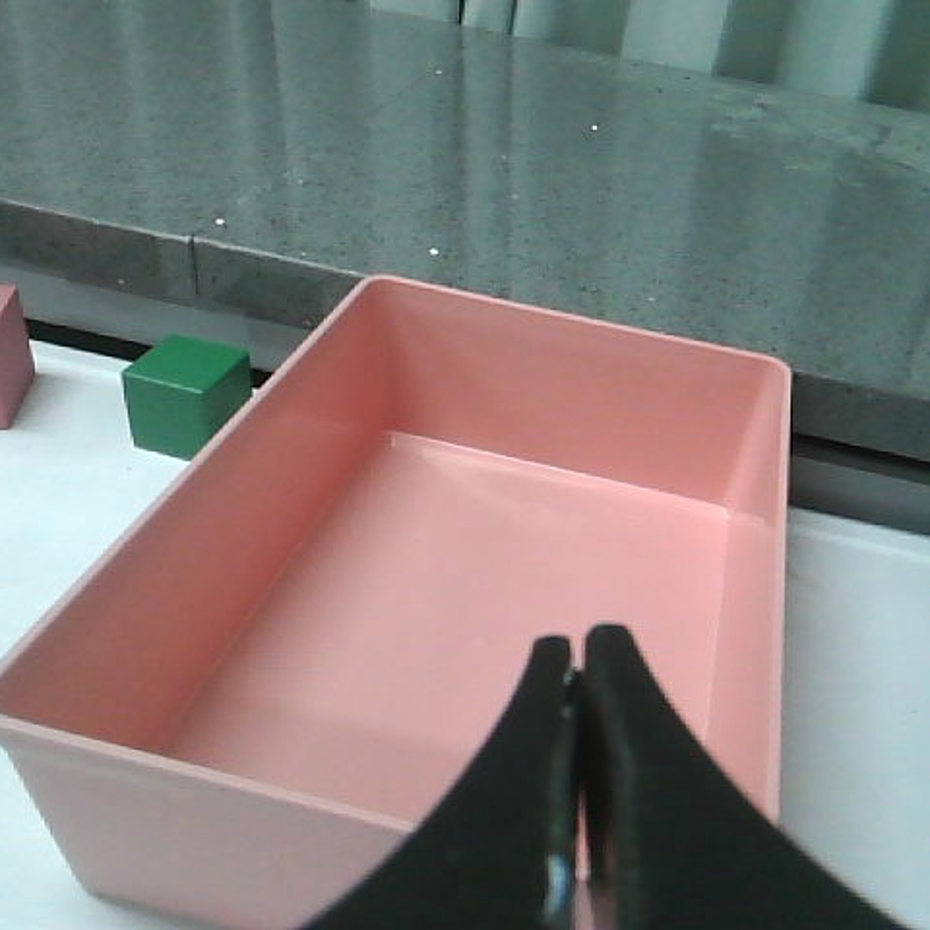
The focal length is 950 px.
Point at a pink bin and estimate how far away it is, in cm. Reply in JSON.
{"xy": [427, 562], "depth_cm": 49.2}
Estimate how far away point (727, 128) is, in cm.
90.1
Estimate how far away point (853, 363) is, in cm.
54.2
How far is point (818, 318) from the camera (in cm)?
58.5
